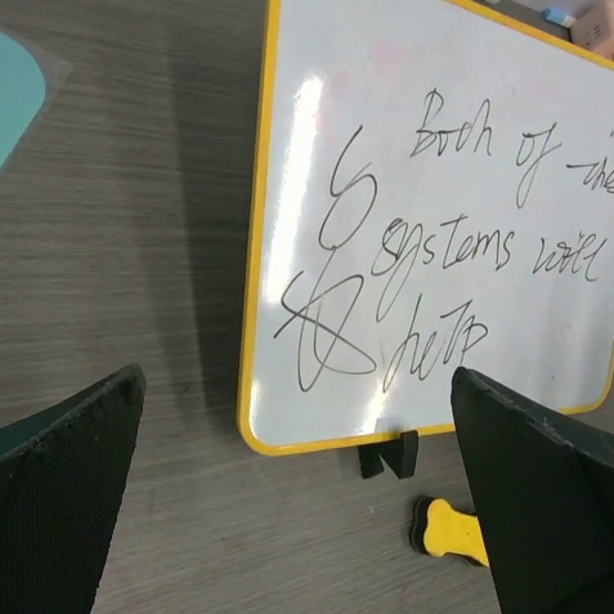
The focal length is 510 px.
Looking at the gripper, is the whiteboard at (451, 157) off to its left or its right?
right
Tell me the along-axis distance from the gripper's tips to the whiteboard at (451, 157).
0.197 m
